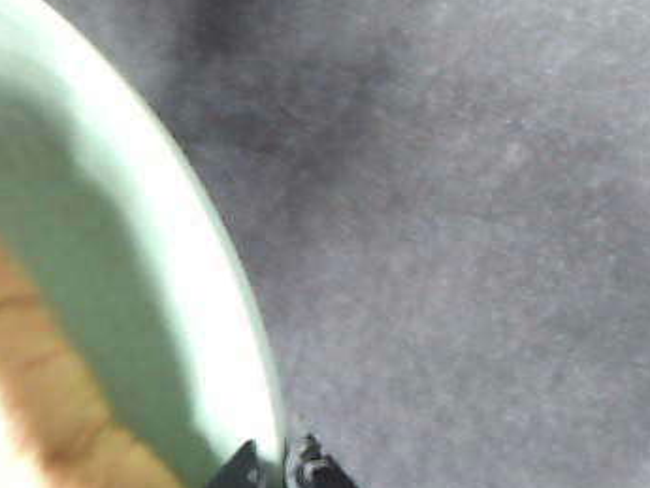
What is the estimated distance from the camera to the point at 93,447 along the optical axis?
160 millimetres

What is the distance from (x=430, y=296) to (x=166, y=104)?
12.6 centimetres

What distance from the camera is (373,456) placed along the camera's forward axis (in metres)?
0.259

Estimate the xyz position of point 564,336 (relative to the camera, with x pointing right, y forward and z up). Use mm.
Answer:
(68, 246, -27)

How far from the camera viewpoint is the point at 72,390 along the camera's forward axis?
0.164m

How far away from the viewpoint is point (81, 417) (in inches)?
6.39

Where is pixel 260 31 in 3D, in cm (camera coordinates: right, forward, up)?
(-2.3, 30.9, 7.6)

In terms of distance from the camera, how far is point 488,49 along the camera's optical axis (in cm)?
27.4

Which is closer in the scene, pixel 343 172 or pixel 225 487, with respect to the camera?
pixel 225 487

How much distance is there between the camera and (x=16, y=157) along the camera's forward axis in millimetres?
177

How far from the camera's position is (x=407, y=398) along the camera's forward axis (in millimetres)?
259

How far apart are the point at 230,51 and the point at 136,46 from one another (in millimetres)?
43

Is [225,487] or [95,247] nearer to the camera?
[225,487]

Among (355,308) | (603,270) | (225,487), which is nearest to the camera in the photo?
(225,487)

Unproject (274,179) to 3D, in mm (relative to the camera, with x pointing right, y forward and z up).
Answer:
(-17, 292, 22)

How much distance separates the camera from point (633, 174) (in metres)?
0.250

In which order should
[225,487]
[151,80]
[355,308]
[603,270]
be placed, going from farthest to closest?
[151,80] > [355,308] > [603,270] > [225,487]

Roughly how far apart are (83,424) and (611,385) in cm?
14.8

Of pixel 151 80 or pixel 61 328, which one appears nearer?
pixel 61 328

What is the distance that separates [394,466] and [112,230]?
130 millimetres

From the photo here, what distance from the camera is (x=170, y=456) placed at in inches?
6.49

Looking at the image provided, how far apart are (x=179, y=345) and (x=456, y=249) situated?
12.3cm
